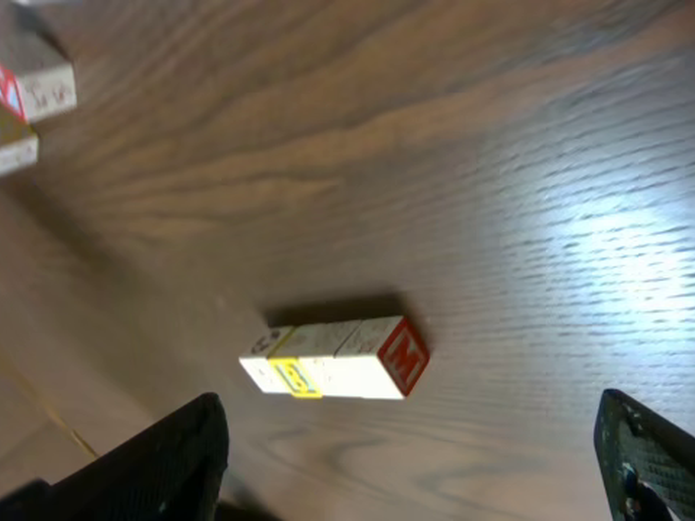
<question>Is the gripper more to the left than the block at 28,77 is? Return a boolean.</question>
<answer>False</answer>
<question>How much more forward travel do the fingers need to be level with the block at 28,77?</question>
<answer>18.8cm</answer>
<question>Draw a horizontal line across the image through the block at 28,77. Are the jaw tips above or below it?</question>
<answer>Below</answer>
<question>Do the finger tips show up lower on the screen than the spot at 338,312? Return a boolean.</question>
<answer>True</answer>
